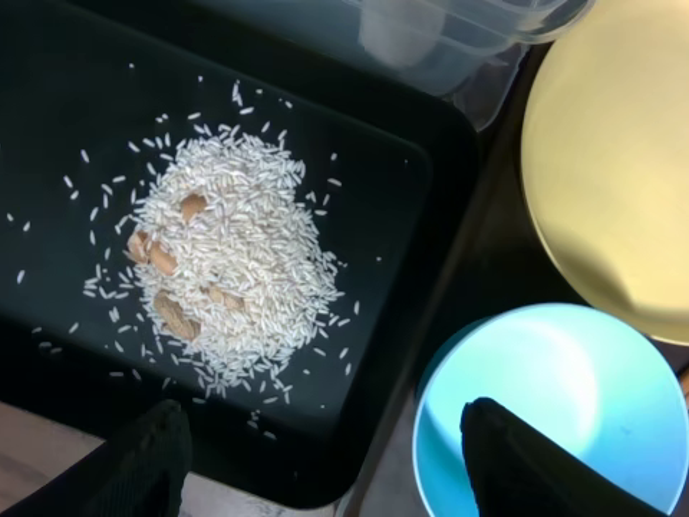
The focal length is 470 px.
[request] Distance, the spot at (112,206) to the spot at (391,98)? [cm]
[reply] 14.3
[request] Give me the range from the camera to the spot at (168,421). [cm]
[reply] 8.4
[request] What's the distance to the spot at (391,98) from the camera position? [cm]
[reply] 20.8
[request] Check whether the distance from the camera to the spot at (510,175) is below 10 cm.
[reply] no
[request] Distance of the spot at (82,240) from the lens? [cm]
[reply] 22.3
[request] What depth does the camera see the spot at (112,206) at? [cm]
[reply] 22.4
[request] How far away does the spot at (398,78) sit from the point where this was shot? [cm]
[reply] 22.1
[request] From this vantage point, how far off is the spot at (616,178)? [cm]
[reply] 24.5
